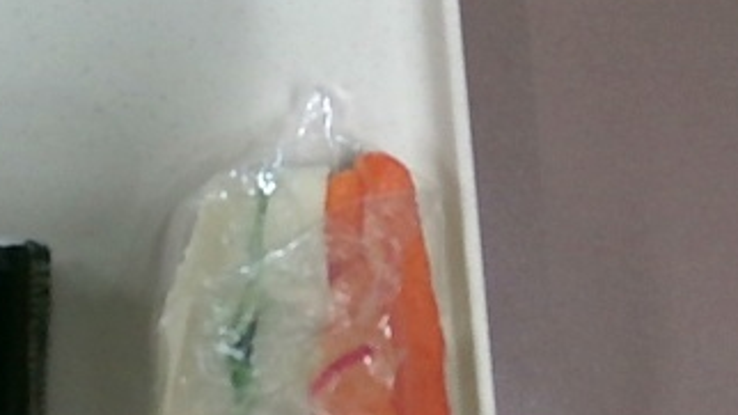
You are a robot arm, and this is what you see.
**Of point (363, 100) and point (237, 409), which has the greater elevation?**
point (237, 409)

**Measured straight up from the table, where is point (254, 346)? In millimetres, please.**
37 millimeters

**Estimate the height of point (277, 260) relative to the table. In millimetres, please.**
33 millimeters

